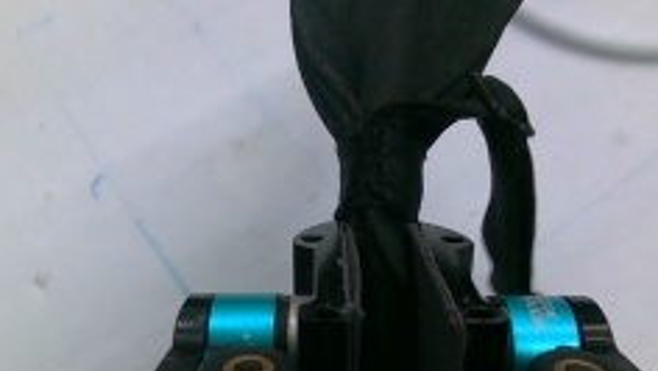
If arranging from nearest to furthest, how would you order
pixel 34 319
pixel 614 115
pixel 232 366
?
pixel 232 366, pixel 34 319, pixel 614 115

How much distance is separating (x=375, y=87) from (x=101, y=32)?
5.96 inches

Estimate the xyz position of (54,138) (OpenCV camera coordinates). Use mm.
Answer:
(-88, -15, 195)

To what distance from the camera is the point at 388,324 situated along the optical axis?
91 mm

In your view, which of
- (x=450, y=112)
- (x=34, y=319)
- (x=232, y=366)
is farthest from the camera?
(x=34, y=319)

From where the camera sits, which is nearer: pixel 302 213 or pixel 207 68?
pixel 302 213

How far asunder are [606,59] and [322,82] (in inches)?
6.22

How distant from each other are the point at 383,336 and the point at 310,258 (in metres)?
0.017

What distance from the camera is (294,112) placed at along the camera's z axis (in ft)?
0.667

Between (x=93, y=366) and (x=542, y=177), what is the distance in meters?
0.147

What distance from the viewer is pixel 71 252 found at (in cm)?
17.7

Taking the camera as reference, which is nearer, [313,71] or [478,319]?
[478,319]

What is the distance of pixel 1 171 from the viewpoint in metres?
0.188

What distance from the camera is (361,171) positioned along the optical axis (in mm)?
97

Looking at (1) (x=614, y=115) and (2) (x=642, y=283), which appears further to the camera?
(1) (x=614, y=115)

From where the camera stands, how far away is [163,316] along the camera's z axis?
169 mm

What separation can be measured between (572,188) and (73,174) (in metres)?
0.158

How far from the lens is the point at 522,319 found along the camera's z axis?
0.081m

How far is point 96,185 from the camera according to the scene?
0.187 m

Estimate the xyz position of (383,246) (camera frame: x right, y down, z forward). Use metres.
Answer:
(0.008, 0.010, 0.095)

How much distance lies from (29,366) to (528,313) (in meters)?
0.139

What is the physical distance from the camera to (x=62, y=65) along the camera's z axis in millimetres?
208

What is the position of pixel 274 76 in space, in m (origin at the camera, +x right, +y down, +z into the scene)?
(-0.019, -0.036, 0.210)
